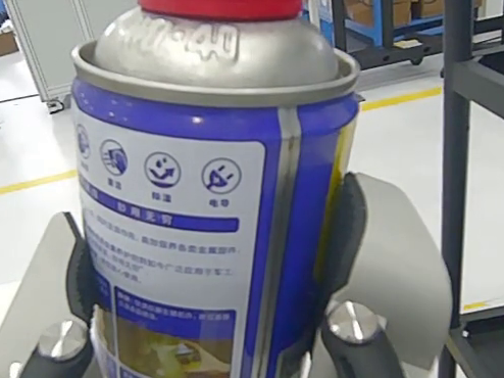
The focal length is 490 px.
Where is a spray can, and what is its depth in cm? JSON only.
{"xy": [215, 111], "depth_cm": 8.5}
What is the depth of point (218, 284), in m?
0.10
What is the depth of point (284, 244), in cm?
9.7
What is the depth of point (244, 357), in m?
0.11
